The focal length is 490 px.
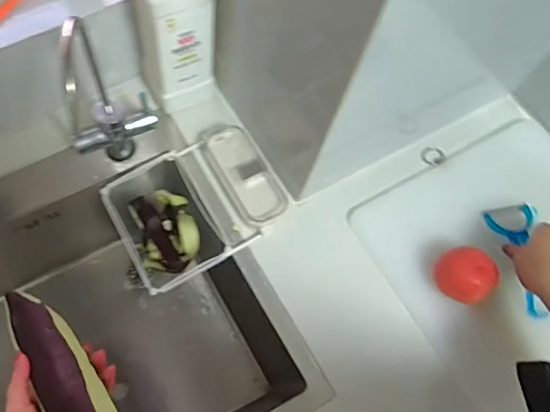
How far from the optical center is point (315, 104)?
0.68 meters

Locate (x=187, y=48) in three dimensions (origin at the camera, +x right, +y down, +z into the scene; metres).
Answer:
(-0.106, -0.187, 0.580)

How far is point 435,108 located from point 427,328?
0.31 metres

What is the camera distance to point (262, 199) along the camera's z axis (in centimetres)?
62.3

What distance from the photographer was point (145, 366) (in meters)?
0.93

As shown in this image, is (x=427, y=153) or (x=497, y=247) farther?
(x=427, y=153)

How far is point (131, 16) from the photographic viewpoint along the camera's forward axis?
0.58m

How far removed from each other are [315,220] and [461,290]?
18.7 cm

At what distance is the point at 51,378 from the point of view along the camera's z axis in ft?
1.27

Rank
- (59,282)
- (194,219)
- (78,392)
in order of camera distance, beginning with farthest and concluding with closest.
(59,282), (194,219), (78,392)

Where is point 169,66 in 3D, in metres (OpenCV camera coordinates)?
(-0.132, -0.169, 0.588)

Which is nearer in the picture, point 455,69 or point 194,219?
point 194,219

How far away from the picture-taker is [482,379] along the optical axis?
546 mm

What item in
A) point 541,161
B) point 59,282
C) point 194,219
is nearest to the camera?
point 194,219

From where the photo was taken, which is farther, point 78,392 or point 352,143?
point 352,143

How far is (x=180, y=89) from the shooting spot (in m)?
0.63

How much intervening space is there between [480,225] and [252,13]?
395 millimetres

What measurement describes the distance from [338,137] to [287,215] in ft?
0.48

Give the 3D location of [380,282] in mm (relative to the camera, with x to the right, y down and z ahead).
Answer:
(126, 95, 619)

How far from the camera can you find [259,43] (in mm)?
657

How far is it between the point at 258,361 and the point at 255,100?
38.3 centimetres

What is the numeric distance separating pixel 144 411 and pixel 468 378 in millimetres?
611

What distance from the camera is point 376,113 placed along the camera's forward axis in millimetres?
710
